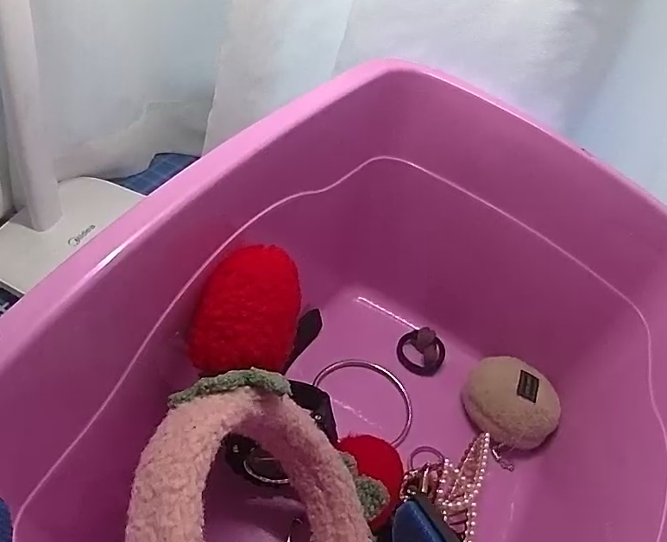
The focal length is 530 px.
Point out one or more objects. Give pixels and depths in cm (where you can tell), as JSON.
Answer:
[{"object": "pink plastic basin", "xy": [506, 227], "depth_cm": 33.9}, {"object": "fluffy pink headband", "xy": [166, 535], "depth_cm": 14.1}, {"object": "beige plush hair clip", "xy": [510, 404], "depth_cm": 34.0}, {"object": "silver bangle", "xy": [408, 408]}, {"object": "small black ring", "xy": [424, 340]}, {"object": "pearl string", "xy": [469, 476]}]

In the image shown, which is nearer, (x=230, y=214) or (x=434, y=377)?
(x=230, y=214)

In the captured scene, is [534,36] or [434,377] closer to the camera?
[534,36]

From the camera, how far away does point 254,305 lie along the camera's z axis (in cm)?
21.4

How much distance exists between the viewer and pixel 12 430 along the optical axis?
0.441 feet

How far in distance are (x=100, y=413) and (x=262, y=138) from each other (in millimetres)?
131

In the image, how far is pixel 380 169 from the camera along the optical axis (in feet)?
1.149

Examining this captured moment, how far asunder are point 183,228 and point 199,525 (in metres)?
0.105

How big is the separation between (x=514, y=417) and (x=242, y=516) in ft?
0.625

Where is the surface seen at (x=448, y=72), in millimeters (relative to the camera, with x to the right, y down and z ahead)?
(78, -127, 318)

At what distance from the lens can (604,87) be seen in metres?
0.316

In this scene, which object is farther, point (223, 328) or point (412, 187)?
point (412, 187)

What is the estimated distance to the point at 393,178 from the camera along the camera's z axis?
0.356 metres

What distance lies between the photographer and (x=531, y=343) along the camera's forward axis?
370 mm

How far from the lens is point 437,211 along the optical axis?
1.178 feet

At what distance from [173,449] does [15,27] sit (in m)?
0.283

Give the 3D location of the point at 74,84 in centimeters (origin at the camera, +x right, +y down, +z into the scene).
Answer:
(-18.3, -14.8, 34.6)

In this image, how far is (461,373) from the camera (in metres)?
0.393
